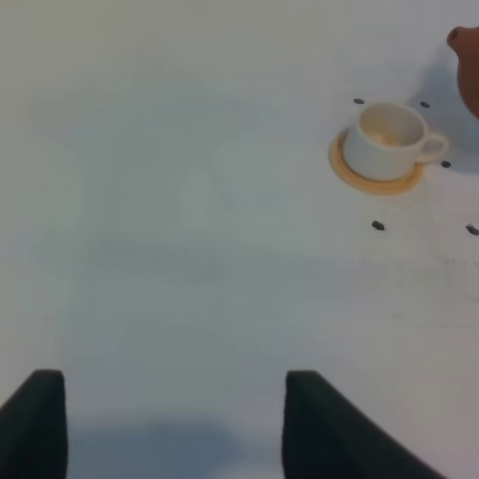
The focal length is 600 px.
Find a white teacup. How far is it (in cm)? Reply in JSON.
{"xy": [389, 140], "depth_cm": 45.2}
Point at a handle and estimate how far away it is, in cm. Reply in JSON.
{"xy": [435, 139], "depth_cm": 46.3}
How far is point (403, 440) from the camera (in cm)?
32.6
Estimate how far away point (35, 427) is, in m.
0.096
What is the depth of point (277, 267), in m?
0.397
